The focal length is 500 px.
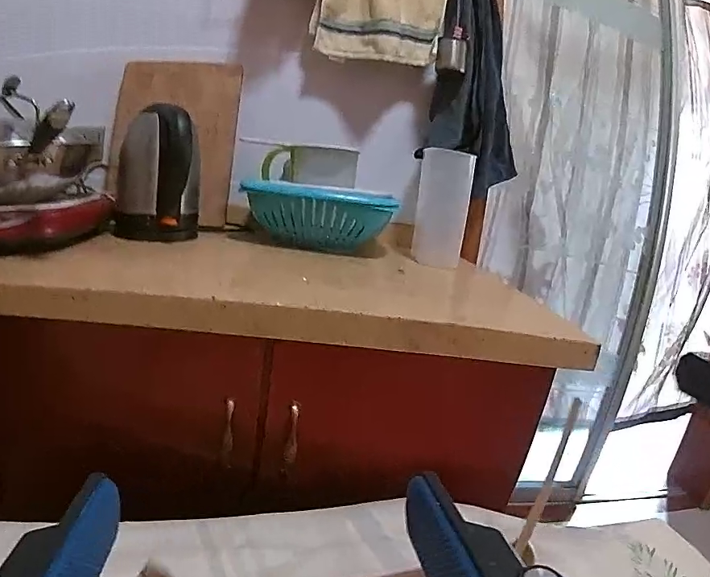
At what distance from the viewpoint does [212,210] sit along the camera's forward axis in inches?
36.55

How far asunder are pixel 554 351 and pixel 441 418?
161mm

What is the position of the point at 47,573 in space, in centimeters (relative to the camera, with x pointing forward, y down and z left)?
(6.5, 5.1, 5.4)

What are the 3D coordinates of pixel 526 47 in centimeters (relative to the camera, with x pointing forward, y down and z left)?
(127.6, -71.1, -52.3)

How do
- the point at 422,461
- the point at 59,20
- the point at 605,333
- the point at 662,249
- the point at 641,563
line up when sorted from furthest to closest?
the point at 605,333 > the point at 662,249 > the point at 59,20 > the point at 422,461 > the point at 641,563

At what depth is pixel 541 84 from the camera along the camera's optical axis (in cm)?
130.7

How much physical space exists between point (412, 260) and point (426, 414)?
38.4cm

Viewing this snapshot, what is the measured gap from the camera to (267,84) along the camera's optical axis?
0.97 metres

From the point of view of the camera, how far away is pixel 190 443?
53.6 cm

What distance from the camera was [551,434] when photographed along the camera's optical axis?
153.8cm

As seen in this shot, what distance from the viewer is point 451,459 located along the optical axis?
1.971ft

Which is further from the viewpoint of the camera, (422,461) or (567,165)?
(567,165)

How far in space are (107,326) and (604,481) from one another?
1.84 m

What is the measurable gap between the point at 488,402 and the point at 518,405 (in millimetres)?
46

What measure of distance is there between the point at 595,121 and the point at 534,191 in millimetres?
332

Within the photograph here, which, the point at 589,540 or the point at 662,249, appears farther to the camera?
the point at 662,249

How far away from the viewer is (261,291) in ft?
1.76

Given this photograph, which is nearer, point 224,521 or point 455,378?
point 224,521

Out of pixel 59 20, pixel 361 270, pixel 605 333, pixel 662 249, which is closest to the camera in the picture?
pixel 361 270

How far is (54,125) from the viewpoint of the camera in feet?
1.54

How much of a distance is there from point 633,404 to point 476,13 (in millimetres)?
1457

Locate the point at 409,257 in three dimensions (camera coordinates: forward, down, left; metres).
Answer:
(0.921, -0.059, -0.101)

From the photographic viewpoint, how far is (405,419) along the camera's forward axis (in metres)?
0.57
